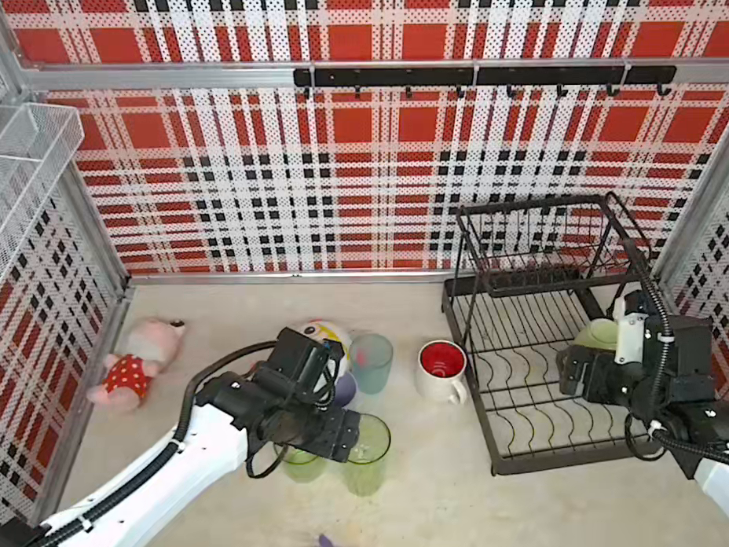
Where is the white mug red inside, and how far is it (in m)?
(441, 364), 1.064 m
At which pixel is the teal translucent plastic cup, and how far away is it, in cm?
(371, 357), 103.4 cm
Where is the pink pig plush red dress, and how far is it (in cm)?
(130, 372), 100.5 cm
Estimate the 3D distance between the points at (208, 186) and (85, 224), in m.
0.256
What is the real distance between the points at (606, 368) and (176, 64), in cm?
78.9
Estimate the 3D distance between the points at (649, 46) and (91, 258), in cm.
107.7
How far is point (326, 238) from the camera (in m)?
1.235
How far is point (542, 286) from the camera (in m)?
0.872
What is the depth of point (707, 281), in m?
1.139
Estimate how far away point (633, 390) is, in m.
0.667
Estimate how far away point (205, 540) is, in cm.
88.7
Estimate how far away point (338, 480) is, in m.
0.938
